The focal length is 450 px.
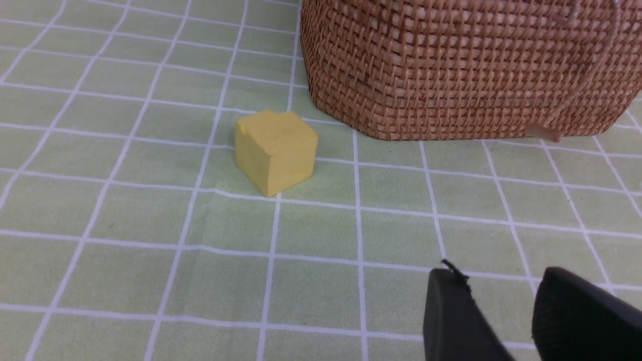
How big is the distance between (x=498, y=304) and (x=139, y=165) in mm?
223

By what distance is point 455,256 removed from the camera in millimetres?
266

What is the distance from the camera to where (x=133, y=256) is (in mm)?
232

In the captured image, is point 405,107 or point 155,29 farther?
point 155,29

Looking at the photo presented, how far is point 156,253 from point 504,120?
25.0cm

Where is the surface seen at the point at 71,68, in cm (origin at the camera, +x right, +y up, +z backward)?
(-18.5, 8.6, -33.3)

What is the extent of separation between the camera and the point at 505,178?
1.062 ft

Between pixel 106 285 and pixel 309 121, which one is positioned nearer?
pixel 106 285

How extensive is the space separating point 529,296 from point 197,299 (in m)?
0.179

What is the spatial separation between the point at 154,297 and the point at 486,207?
20.9cm

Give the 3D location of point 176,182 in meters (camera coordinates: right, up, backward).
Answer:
(-0.089, 0.002, -0.272)

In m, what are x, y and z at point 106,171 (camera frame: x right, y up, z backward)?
(-0.129, 0.008, -0.269)

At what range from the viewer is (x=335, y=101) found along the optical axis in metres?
0.325

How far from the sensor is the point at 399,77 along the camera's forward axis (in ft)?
0.939

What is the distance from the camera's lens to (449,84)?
296 millimetres

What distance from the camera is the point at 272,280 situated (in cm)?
23.5

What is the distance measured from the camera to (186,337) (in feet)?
0.679

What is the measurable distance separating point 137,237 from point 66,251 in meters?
0.033

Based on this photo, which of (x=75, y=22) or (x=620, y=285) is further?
(x=75, y=22)

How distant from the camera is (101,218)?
24.5cm

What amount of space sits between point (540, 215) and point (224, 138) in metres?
0.218

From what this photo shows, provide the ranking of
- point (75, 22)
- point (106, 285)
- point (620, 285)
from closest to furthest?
1. point (106, 285)
2. point (620, 285)
3. point (75, 22)

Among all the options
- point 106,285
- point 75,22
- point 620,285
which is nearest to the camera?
point 106,285
